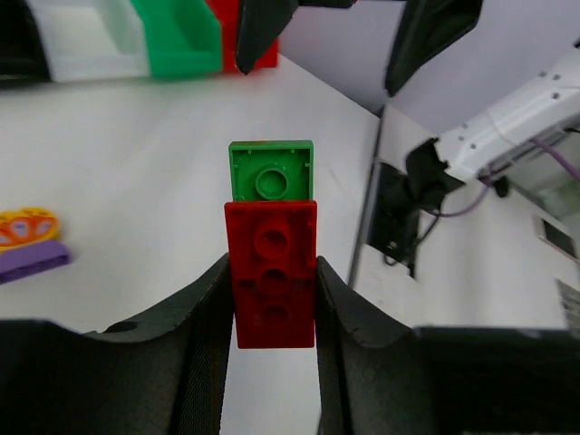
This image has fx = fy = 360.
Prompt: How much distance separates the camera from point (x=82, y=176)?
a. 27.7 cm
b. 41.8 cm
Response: b.

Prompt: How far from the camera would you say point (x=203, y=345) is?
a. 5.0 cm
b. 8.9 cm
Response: b.

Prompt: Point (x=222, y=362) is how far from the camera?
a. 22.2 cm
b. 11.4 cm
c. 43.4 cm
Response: b.

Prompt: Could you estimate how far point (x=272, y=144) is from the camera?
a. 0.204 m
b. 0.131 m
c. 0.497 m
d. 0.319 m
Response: b.

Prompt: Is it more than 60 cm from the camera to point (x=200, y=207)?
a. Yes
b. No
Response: b.

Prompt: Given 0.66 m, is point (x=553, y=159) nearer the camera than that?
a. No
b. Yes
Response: a.

